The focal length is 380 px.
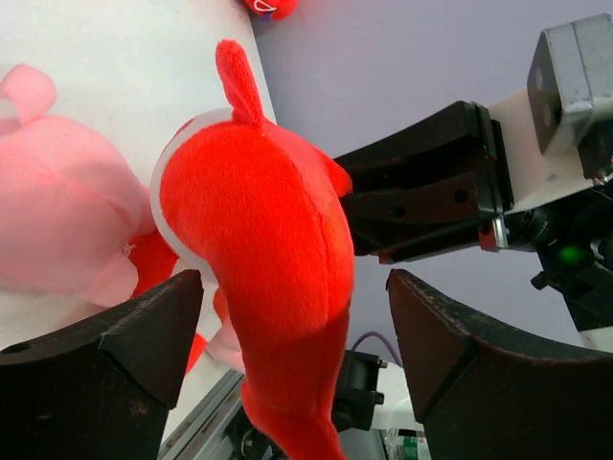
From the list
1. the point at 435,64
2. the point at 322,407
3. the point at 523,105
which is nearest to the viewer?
the point at 322,407

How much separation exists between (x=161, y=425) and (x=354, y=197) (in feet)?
0.463

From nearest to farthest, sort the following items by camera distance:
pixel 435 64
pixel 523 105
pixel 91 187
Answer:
pixel 523 105 < pixel 91 187 < pixel 435 64

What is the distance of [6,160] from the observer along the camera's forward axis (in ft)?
0.629

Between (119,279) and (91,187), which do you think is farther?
(119,279)

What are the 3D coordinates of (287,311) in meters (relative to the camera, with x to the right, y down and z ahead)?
(-0.007, 0.024, 0.118)

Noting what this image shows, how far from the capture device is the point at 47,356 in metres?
0.066

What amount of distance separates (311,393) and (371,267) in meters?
0.634

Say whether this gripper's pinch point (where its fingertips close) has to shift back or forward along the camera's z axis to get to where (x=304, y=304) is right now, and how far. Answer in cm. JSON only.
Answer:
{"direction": "back", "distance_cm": 3.3}

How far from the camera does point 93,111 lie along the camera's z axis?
320 mm

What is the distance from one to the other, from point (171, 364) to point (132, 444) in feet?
0.091

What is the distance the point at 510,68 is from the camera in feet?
1.859

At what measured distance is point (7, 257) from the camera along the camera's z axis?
20.0 centimetres

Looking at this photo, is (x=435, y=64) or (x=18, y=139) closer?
(x=18, y=139)

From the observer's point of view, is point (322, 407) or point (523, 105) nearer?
point (322, 407)

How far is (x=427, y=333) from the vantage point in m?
0.100

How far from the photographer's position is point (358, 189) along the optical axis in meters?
0.223

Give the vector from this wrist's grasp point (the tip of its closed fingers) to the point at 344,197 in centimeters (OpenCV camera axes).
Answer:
(2.5, -3.7, 5.9)

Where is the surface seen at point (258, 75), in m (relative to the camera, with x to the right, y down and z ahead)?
(-0.084, -0.264, 0.615)

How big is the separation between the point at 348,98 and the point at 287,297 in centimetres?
60.1

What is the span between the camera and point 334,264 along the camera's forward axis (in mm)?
118

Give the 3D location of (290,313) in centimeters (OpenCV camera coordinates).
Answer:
(-0.6, 2.5, 11.8)

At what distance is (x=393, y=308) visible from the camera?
5.52 inches

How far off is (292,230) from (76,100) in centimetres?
28.7

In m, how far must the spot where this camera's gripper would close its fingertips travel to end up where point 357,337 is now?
0.685

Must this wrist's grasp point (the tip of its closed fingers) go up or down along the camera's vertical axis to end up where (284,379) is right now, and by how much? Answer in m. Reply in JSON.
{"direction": "down", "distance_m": 0.031}
